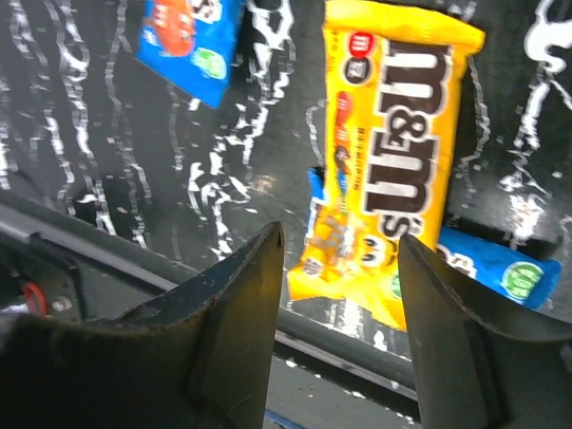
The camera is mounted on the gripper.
| lateral correction for the blue bag at (508, 273) | right by 7 cm |
| L/R offset to the yellow candy bag at (395, 143) | right by 2 cm |
| distance camera to the yellow candy bag at (395, 143) | 17 cm |
